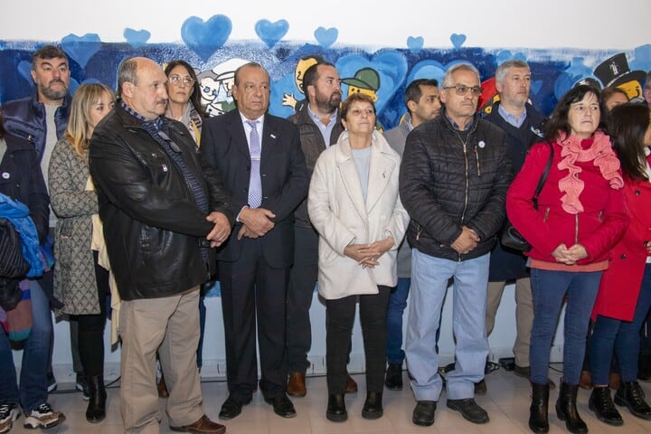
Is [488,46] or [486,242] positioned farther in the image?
[488,46]

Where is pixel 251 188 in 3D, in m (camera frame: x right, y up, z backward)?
(-0.40, 0.15, -3.35)

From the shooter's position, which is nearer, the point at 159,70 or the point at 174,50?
the point at 159,70

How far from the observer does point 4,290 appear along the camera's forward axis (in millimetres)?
3121

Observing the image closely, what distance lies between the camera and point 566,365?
3.21m

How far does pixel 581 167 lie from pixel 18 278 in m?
2.93

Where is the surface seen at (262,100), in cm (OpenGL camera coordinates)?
(-34, 63, -336)

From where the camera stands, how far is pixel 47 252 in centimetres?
335

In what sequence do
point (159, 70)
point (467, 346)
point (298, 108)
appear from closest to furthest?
point (159, 70)
point (467, 346)
point (298, 108)

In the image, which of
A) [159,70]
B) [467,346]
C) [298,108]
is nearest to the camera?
[159,70]

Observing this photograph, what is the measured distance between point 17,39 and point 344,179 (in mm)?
2159

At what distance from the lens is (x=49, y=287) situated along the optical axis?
3381 millimetres

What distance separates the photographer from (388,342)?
12.5 ft

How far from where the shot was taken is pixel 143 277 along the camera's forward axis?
8.86ft

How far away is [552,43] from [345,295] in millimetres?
2370

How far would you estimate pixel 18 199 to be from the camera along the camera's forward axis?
3289mm

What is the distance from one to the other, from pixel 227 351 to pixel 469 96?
1888 mm

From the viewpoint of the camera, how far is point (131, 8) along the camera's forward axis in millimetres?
3721

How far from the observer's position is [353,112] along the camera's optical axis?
10.6 feet

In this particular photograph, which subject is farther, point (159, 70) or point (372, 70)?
point (372, 70)

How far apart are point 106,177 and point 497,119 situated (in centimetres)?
230

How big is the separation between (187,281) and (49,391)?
5.26 ft

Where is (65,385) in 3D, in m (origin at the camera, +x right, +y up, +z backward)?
(-1.63, -1.06, -3.86)
